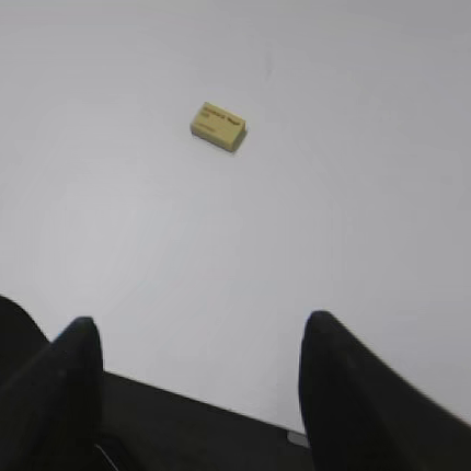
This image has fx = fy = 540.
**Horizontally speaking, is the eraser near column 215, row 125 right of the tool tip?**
Yes.

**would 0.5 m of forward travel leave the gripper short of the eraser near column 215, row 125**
No.

